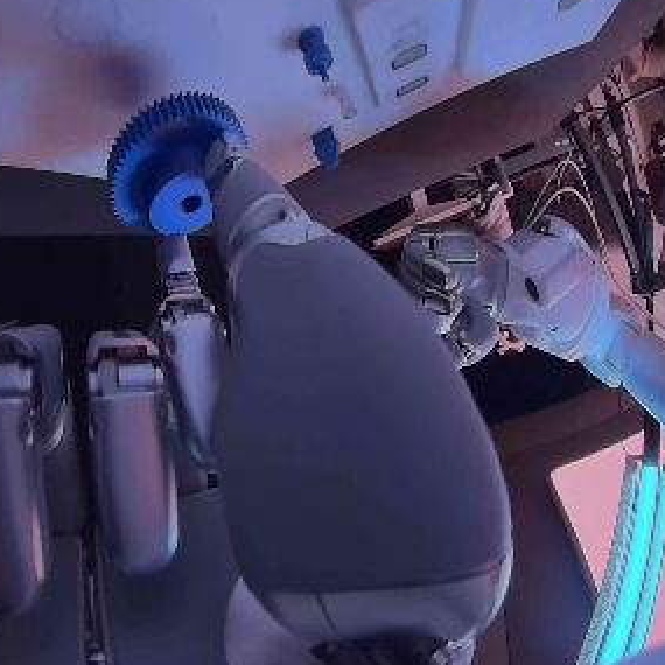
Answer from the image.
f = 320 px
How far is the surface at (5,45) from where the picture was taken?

I'd estimate 4.6cm.

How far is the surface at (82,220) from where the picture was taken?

I'd estimate 19.1cm.

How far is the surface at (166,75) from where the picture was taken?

I'd estimate 10.8cm.

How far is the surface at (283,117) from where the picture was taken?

I'd estimate 19.0cm.

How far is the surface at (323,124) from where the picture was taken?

I'd estimate 22.3cm.

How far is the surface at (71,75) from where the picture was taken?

I'd estimate 7.6cm.

